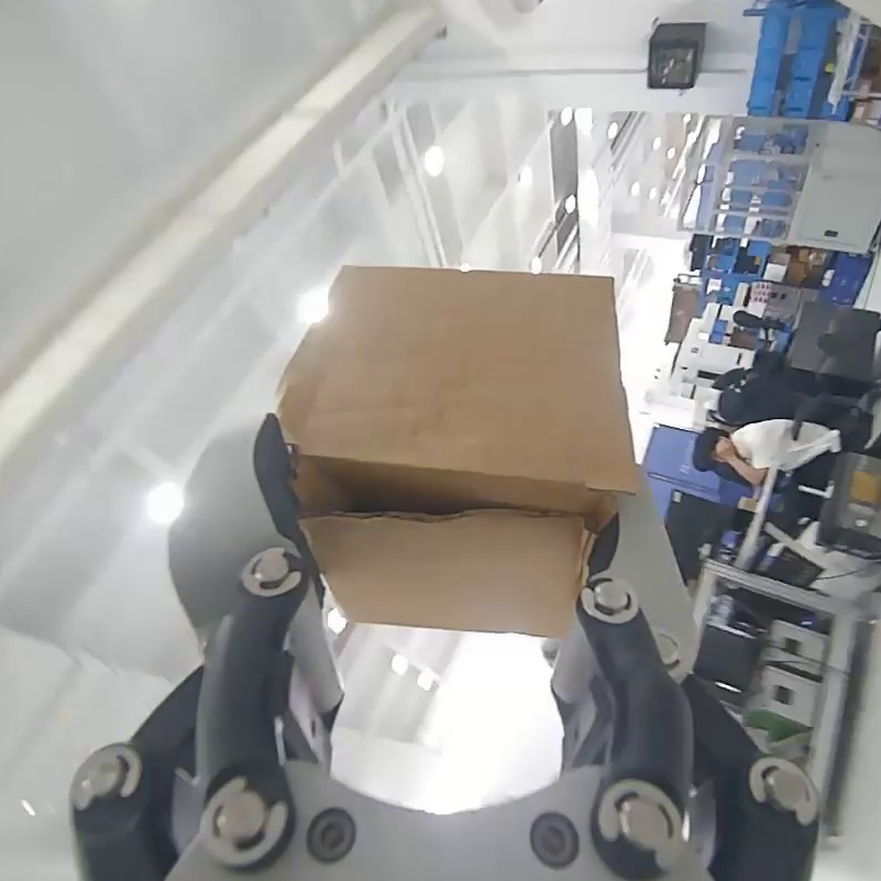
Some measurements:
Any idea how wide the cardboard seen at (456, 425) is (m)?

Approximately 0.070 meters

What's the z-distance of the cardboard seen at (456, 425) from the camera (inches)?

Approximately 4.3 inches

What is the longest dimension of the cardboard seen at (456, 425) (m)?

Approximately 0.102 meters

